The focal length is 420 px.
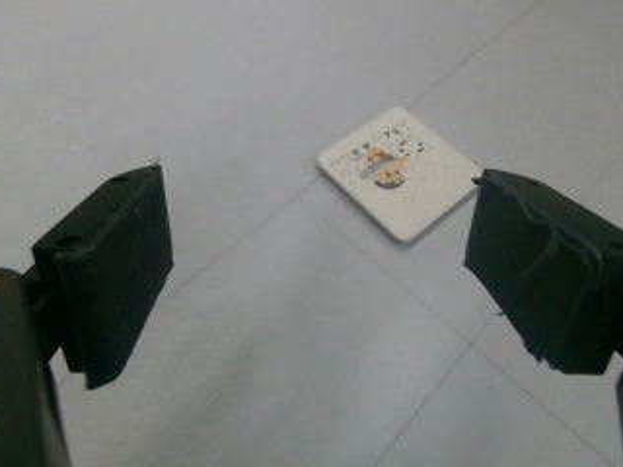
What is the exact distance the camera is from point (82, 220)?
0.255ft

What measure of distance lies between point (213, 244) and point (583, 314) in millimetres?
132

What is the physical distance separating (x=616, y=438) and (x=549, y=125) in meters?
0.145

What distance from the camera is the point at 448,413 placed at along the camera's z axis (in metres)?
0.148

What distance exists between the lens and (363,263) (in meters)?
0.173

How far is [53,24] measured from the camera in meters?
0.237

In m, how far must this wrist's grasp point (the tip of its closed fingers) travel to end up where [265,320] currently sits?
0.065

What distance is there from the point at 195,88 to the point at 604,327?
0.202m

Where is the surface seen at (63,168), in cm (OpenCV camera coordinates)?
(-11.3, -3.0, 18.7)

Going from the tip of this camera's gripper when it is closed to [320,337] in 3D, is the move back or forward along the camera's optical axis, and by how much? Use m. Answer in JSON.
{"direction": "forward", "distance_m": 0.049}

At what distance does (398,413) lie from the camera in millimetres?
146

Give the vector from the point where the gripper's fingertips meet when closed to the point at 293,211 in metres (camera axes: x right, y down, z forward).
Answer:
(-0.008, -0.005, 0.076)

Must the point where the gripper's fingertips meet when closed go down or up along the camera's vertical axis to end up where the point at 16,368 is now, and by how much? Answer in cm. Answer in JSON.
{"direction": "down", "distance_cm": 2.3}

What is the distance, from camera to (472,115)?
21.9 centimetres

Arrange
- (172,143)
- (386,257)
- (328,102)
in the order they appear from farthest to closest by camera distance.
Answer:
(328,102)
(172,143)
(386,257)

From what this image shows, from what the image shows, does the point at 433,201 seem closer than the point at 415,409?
No

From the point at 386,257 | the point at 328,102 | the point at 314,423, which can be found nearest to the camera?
the point at 314,423

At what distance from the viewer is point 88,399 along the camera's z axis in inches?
5.53

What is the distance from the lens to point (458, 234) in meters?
0.183

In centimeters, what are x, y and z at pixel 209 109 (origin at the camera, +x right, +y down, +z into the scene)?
(-5.2, -6.2, 21.0)

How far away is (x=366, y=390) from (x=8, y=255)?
15.0cm

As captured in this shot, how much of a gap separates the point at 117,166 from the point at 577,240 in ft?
0.589

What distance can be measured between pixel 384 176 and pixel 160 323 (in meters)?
0.112

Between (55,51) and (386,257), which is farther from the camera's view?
(55,51)

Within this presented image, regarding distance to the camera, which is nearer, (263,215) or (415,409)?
(415,409)

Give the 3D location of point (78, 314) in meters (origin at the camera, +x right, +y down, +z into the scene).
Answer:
(-0.041, 0.014, 0.072)

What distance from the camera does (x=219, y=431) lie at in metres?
0.139
